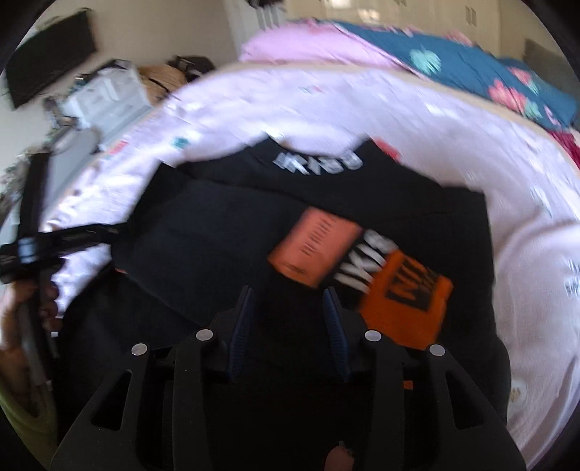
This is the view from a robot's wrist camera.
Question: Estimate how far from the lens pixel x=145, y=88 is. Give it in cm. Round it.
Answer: about 107 cm

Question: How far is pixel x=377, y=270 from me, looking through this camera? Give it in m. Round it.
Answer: about 0.14 m

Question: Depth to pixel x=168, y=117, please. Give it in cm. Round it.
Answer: about 46 cm

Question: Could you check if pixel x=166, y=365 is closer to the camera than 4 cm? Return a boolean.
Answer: false

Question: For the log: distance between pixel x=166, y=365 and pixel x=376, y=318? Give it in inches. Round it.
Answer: about 5 in

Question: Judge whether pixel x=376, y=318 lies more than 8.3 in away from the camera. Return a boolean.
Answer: false

